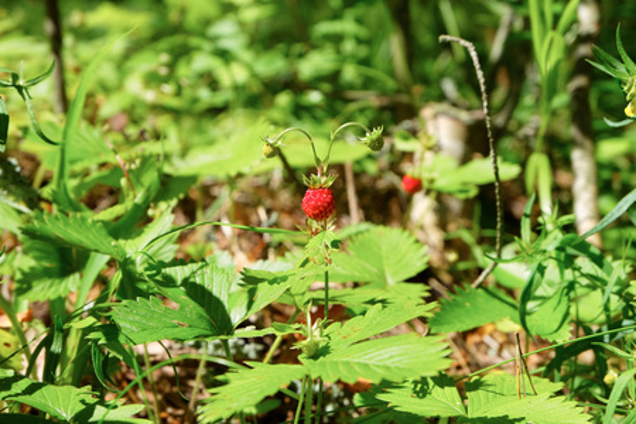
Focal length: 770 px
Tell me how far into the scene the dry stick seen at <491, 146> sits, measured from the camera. 28.4 cm
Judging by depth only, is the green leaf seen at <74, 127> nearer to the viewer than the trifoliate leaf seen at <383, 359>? no
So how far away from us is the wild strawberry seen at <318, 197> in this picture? 23.9 cm
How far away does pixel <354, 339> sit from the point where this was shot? 23.5 cm
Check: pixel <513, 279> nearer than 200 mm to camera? no
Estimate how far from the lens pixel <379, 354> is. 22.8 cm
